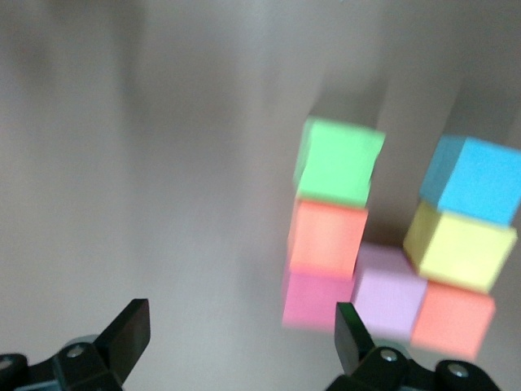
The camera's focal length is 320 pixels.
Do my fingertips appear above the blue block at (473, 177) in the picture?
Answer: No.
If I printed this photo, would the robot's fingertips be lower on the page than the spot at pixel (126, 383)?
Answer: No.
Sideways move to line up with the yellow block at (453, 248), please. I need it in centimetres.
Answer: About 17.6 cm right, I think.
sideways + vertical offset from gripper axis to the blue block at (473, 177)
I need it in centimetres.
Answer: The gripper should go 18.2 cm right and 7.2 cm up.
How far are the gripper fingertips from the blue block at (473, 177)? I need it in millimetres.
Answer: Distance is 219 mm.
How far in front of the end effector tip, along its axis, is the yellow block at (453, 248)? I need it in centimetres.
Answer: 11.1 cm along the approach axis.
